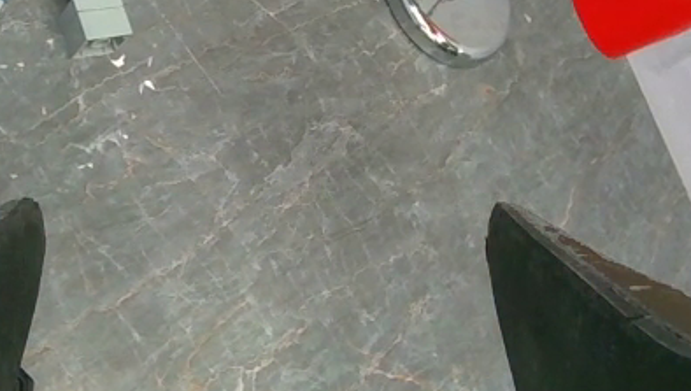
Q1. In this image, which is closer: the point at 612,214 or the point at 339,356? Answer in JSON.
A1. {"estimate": "point at 339,356"}

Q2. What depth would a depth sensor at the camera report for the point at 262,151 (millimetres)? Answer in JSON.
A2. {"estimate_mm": 538}

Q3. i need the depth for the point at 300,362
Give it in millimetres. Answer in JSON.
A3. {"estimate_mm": 515}

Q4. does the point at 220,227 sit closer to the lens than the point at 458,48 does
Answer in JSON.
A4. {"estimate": true}

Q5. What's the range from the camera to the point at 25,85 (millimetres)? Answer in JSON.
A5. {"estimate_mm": 444}

